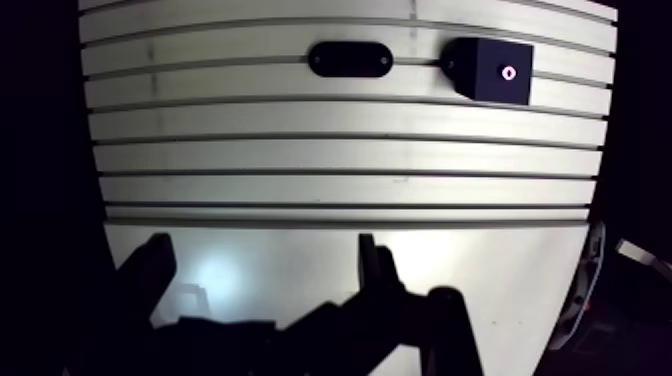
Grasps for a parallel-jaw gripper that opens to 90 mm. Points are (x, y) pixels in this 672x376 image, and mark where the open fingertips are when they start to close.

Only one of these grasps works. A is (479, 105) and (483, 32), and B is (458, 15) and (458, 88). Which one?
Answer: A

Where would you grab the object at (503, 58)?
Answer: [[487, 105], [491, 33]]

